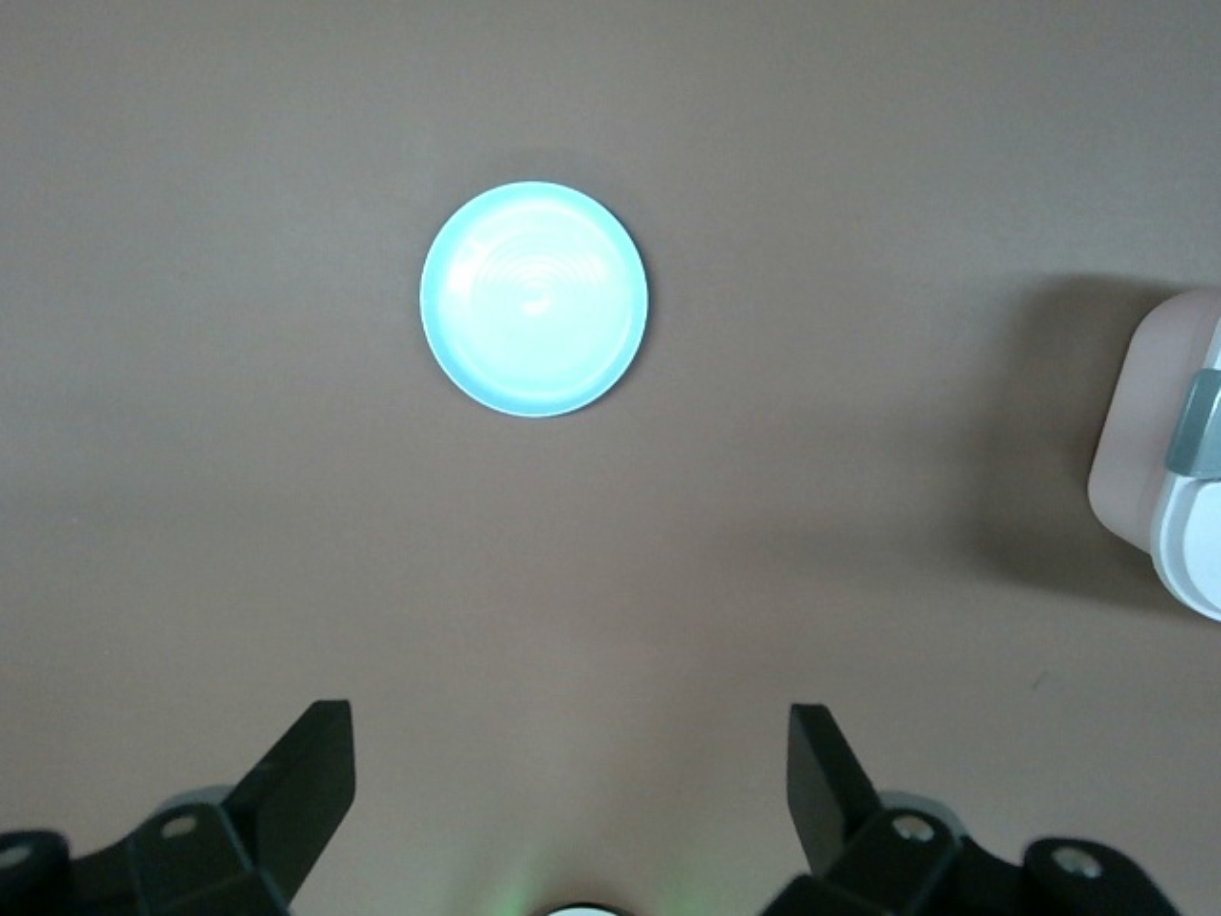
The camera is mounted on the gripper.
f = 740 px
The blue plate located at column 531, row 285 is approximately 18.3cm in width.
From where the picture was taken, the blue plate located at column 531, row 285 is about 60.0cm away.
